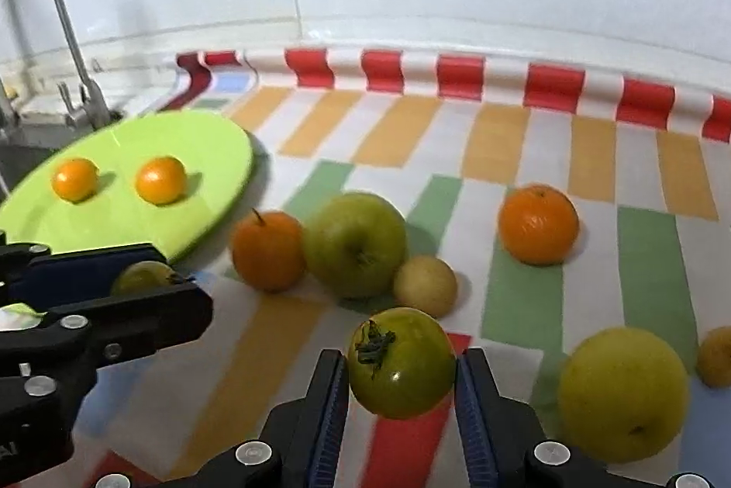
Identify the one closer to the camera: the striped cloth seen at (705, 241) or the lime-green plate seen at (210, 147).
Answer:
striped cloth
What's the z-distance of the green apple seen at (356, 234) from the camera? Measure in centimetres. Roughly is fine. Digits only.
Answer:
21
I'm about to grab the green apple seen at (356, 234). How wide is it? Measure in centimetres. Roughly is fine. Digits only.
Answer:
5
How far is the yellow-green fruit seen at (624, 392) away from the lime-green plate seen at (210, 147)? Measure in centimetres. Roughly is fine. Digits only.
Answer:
31
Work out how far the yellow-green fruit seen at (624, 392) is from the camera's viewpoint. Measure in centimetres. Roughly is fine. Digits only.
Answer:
14
